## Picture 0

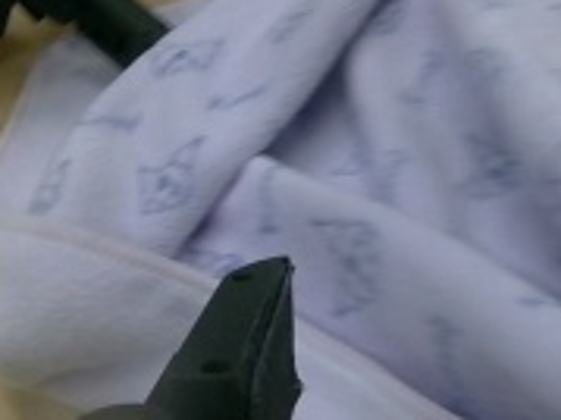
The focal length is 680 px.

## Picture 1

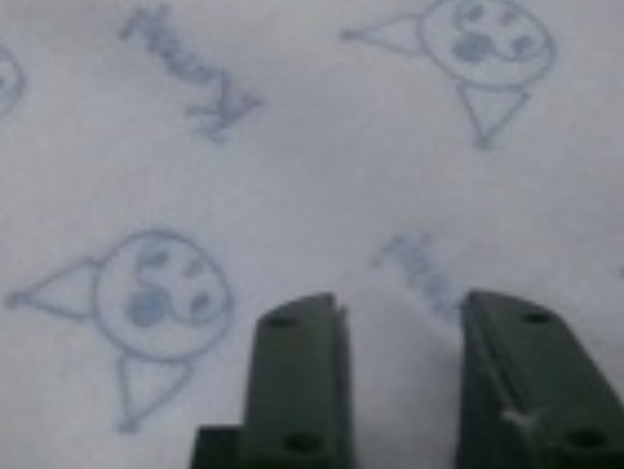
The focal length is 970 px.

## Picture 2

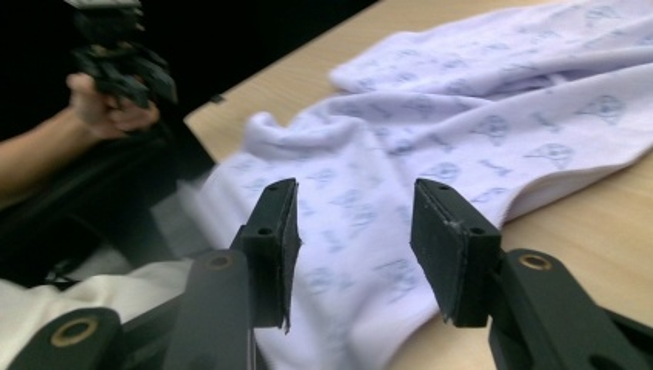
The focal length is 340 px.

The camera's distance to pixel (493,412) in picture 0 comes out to 6 inches.
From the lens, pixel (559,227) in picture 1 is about 6 inches away.
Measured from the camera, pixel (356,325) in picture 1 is 5 inches away.
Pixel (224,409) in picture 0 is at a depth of 3 inches.
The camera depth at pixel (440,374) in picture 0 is 7 inches.
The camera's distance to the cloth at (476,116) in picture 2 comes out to 12 inches.
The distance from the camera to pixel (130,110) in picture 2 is 16 inches.
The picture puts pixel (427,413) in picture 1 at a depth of 5 inches.
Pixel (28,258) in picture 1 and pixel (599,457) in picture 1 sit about 4 inches from each other.
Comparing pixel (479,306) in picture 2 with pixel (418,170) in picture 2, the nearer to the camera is pixel (479,306) in picture 2.
